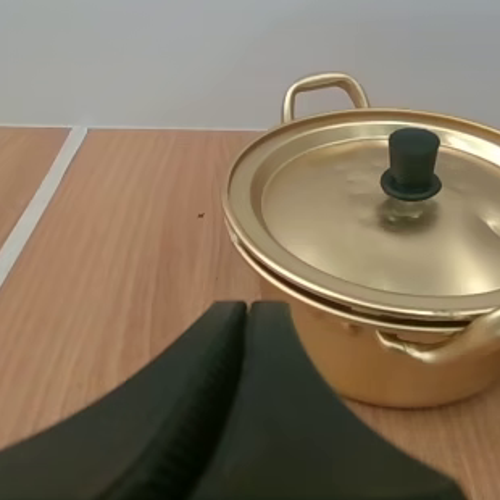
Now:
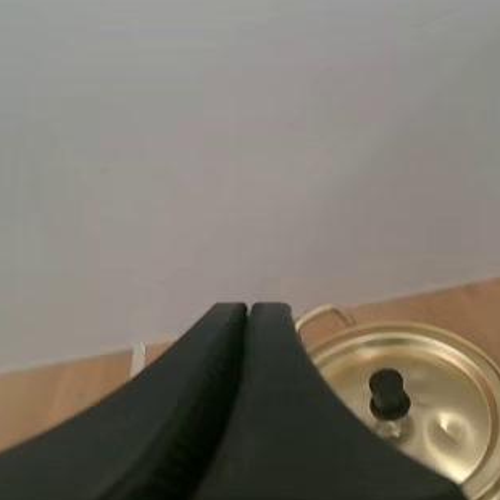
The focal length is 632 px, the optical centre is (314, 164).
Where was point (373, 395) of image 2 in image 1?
[390, 167]
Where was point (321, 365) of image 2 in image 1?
[319, 135]
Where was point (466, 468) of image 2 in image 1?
out of view
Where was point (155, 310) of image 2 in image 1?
[109, 98]
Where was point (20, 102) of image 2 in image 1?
out of view
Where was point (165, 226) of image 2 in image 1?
out of view
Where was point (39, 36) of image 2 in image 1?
out of view
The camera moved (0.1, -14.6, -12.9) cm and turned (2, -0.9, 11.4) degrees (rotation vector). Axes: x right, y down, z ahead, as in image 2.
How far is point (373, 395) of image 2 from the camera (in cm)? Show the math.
Match in image 1: (390, 167)
Lens distortion: small
Corrected for the turn = (390, 167) rotated by (-2, 0.9, -11.4) degrees = (401, 173)
Disparity in y = 173 − 395 = -222 px
Pixels from centre = 173 − 164 = 9 px
Depth = (focal length × move down − pixels from centre × move ahead) ÷ disparity = (632 × (-14.6) − 9 × (-12.9)) ÷ (-222) = (-9227.2 − (-116.1)) ÷ (-222) = -9111.1 ÷ (-222) = 41.0 cm
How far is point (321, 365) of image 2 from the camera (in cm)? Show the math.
Match in image 1: (319, 135)
Lens distortion: small
Corrected for the turn = (319, 135) rotated by (-2, 0.9, -11.4) degrees = (325, 156)
Disparity in y = 156 − 365 = -209 px
Pixels from centre = 156 − 164 = -8 px
Depth = (focal length × move down − pixels from centre × move ahead) ÷ disparity = (632 × (-14.6) − (-8) × (-12.9)) ÷ (-209) = (-9227.2 − 103.2) ÷ (-209) = -9330.4 ÷ (-209) = 44.6 cm
